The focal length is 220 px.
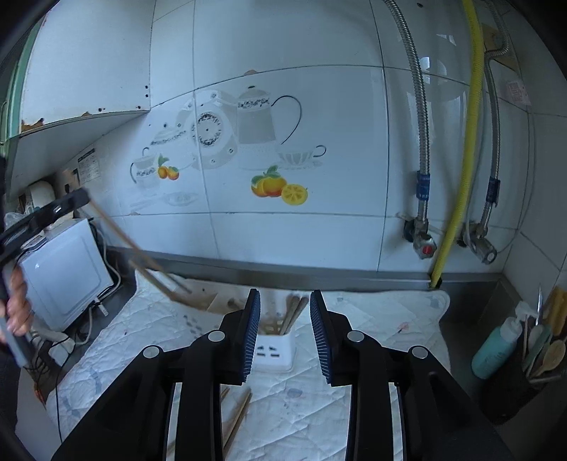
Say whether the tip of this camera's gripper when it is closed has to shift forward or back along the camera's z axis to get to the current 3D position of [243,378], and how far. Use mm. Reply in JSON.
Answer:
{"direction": "back", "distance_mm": 64}

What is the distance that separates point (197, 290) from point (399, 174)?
0.389 m

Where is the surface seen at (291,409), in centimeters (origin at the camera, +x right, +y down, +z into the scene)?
(1.3, 25.9, 26.3)

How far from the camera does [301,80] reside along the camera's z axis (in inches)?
10.72

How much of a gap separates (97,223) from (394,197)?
88.8cm

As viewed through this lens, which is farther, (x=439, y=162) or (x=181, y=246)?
(x=181, y=246)

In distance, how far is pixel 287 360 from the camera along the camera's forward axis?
31.7 centimetres

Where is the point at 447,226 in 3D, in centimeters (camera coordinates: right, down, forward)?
(29.4, -2.6, 30.9)

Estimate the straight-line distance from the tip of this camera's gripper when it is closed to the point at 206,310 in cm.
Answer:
20.7

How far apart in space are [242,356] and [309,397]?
30.0 centimetres

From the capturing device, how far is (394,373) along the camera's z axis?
6.1 centimetres

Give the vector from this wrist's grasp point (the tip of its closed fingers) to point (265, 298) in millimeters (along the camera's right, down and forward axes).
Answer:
(-28, 52, 201)

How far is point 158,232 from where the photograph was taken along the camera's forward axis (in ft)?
1.615

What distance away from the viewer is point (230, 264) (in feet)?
1.500

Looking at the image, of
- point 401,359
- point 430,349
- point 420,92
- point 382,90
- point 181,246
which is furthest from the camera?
point 181,246

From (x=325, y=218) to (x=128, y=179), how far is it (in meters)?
0.494

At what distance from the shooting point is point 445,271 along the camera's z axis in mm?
338

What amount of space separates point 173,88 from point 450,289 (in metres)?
0.681

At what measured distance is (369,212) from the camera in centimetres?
34.4

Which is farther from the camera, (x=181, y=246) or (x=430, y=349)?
(x=181, y=246)

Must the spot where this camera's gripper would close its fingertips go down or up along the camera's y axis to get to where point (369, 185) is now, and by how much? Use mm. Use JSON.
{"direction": "up", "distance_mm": 125}

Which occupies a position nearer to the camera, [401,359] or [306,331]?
[401,359]

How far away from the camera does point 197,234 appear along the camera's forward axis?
459mm

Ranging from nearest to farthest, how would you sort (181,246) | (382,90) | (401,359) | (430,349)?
(401,359) → (382,90) → (430,349) → (181,246)

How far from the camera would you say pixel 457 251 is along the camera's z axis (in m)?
0.317

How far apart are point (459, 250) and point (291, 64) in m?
0.441

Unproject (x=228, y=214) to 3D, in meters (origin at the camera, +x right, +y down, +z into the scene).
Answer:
(-0.107, -0.052, 0.415)
